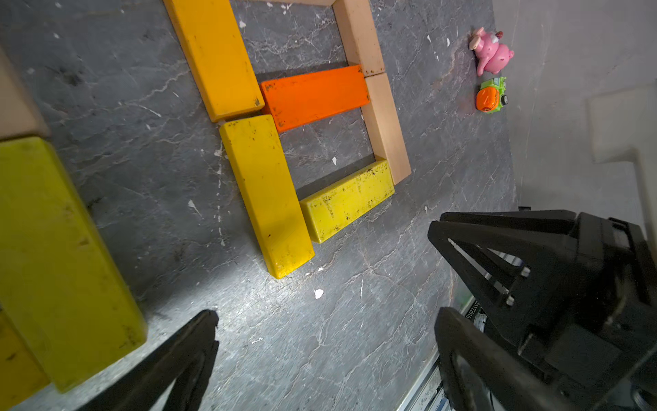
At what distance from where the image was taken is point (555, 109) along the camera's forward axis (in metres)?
0.421

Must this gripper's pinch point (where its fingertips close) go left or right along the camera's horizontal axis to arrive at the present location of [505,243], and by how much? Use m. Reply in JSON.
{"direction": "right", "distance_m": 0.105}

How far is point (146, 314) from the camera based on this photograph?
11.4 cm

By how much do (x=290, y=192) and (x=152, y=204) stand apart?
0.233ft

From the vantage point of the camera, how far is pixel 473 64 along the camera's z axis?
33.8cm

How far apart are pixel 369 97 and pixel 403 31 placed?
109mm

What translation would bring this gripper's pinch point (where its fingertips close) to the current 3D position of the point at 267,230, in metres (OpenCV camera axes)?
(-0.035, -0.032, 0.040)

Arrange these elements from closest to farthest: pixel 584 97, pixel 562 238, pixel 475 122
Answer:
pixel 562 238
pixel 475 122
pixel 584 97

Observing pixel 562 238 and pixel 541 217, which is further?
pixel 541 217

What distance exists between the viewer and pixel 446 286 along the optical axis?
0.287m

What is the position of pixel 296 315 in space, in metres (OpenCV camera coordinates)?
(-0.022, 0.079, 0.163)

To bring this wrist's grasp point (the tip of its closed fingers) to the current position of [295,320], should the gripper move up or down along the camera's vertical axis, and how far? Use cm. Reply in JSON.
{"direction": "down", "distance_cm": 3.2}

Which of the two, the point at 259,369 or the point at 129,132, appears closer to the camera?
the point at 129,132

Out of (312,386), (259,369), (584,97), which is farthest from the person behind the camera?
(584,97)

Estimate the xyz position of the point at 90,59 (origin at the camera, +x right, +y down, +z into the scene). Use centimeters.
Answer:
(-10.7, -5.7, 10.3)

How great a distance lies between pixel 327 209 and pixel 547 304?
129 millimetres

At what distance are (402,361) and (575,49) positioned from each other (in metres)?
0.534

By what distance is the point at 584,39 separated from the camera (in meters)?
0.371

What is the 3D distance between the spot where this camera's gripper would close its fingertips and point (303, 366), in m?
0.098

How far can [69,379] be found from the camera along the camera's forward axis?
0.089 m

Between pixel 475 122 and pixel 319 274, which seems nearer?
pixel 319 274

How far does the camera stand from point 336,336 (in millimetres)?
184

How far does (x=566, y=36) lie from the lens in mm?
385

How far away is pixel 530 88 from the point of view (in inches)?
17.23

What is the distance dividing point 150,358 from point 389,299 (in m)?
0.198

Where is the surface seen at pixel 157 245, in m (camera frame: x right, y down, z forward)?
(-0.086, 0.023, 0.116)

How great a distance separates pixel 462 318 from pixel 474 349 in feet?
0.047
